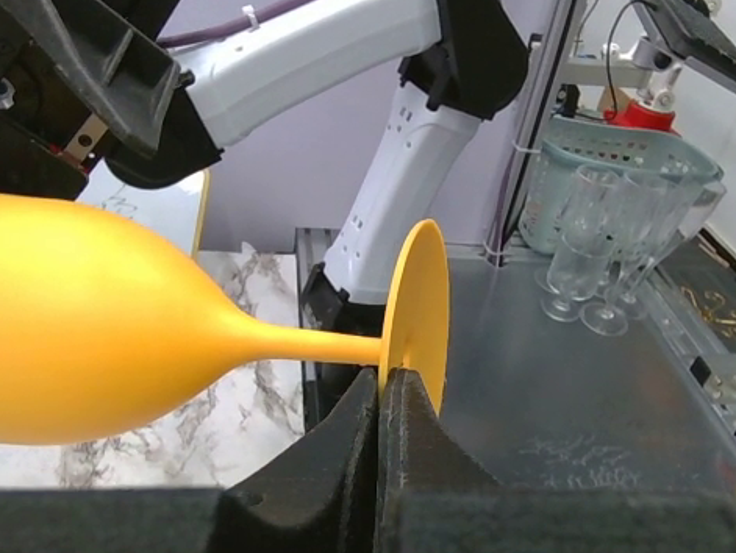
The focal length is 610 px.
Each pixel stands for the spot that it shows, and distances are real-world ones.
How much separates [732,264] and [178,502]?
10.573 ft

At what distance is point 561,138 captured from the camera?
0.939 m

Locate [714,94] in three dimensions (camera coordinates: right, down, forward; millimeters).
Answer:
(1703, -895, 2909)

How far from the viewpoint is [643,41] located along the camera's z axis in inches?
32.56

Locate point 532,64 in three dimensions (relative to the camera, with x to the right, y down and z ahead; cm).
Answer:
(20.7, -26.6, 76.7)

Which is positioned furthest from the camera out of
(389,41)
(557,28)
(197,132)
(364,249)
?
(557,28)

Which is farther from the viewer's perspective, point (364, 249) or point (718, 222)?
point (718, 222)

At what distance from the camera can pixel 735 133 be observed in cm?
277.6

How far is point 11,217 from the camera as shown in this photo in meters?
0.180

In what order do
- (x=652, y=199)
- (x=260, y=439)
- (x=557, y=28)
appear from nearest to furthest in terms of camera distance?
1. (x=260, y=439)
2. (x=557, y=28)
3. (x=652, y=199)

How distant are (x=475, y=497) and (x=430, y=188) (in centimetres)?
50.3

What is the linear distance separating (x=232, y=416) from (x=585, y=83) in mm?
625

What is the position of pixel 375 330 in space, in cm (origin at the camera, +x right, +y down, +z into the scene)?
(0.8, 5.2, 58.6)

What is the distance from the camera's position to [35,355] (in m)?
0.163

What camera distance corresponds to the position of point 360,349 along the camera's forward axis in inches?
6.68

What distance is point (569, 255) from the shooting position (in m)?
0.801

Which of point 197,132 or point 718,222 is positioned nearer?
point 197,132

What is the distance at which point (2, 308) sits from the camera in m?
0.165

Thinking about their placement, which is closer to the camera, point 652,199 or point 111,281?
point 111,281

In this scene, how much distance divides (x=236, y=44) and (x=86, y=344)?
283mm

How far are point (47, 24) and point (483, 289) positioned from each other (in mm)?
696

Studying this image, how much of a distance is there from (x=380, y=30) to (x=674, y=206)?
1.839ft

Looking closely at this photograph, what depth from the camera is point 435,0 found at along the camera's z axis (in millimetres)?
417
